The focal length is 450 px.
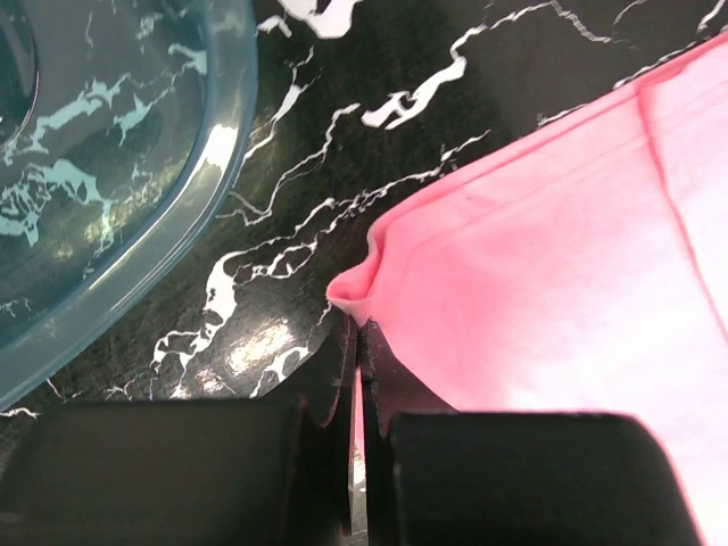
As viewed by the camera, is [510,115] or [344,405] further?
[510,115]

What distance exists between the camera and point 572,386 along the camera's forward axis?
0.779 ft

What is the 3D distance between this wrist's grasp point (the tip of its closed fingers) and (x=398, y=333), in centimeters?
6.6

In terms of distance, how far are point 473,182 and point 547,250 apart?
2.01 inches

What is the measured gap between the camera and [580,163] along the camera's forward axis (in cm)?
20.9

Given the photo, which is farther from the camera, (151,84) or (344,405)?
(151,84)

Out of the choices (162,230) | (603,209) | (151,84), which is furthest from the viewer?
(603,209)

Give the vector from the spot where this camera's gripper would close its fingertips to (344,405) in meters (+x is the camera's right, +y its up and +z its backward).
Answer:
(-0.002, -0.004, 0.067)

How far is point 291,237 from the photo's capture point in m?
0.207

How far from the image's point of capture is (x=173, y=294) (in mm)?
208

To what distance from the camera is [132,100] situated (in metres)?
0.190

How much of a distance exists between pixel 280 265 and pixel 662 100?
193 mm

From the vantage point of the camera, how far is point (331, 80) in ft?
0.642

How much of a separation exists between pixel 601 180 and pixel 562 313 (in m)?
0.068

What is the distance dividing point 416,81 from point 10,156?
181 millimetres

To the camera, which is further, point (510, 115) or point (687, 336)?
point (687, 336)

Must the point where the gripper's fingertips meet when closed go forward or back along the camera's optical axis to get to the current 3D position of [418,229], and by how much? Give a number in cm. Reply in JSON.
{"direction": "forward", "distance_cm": 6.1}

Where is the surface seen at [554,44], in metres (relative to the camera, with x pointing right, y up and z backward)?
(0.086, 0.106, -0.200)

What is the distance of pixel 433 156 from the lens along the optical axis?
0.205 meters

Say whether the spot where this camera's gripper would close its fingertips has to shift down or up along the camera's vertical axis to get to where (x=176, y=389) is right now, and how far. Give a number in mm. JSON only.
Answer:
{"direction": "down", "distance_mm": 36}

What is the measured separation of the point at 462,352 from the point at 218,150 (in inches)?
5.78

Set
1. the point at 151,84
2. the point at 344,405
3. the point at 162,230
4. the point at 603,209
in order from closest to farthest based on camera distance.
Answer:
the point at 344,405
the point at 162,230
the point at 151,84
the point at 603,209

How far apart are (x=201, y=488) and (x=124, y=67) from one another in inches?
8.25

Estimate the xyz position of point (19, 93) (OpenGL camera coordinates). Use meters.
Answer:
(-0.146, 0.078, -0.186)

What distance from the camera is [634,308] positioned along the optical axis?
0.228m

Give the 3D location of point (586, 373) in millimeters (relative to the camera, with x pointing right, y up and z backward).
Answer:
(118, -52, -236)

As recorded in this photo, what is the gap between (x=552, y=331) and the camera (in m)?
0.229
